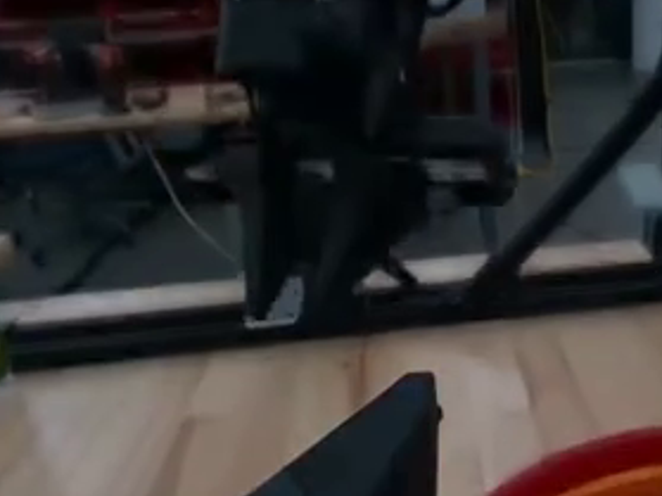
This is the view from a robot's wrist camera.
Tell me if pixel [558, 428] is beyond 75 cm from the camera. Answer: Nope.
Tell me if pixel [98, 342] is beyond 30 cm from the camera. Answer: Yep.
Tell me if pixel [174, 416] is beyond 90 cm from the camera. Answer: Nope.
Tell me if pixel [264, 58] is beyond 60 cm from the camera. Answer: Nope.
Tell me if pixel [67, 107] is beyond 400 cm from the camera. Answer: Nope.
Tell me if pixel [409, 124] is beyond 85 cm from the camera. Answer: Nope.
